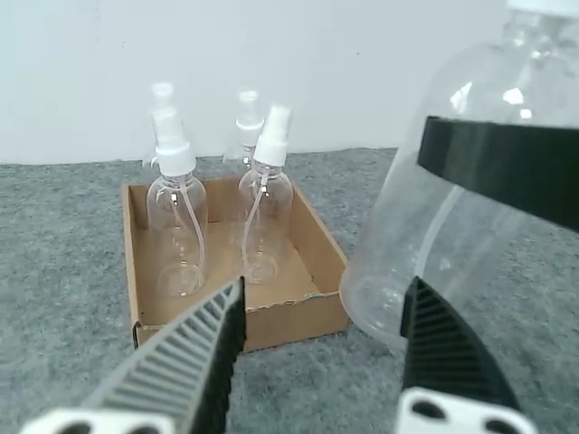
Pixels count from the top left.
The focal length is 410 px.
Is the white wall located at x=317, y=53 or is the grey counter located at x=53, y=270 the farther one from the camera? the white wall
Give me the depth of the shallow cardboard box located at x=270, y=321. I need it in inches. 11.8 inches
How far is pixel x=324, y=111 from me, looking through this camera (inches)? 23.8 inches
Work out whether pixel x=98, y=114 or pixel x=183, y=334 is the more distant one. pixel x=98, y=114
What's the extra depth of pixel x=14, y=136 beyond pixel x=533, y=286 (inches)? 3.5 inches
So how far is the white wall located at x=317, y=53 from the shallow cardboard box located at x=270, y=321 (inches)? 15.3 inches
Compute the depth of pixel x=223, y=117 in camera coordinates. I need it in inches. 22.5 inches
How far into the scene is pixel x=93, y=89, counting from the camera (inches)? 19.5 inches
